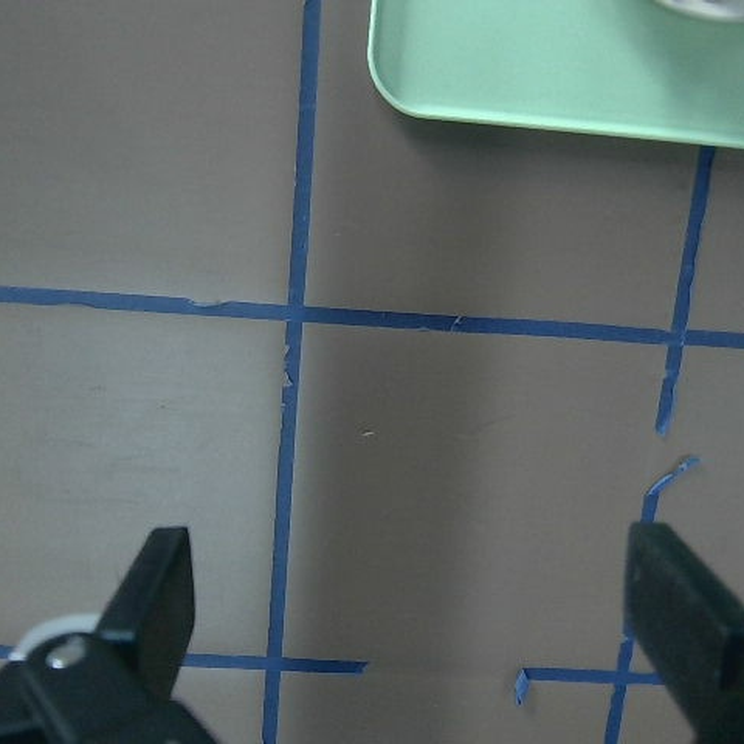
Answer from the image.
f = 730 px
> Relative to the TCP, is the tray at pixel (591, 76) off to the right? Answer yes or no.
Yes.
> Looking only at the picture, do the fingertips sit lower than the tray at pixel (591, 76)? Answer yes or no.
Yes.
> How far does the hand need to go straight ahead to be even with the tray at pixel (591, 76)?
Approximately 0.297 meters.
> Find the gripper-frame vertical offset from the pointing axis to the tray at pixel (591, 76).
0.150 meters up.
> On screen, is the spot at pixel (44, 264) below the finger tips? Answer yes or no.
No.
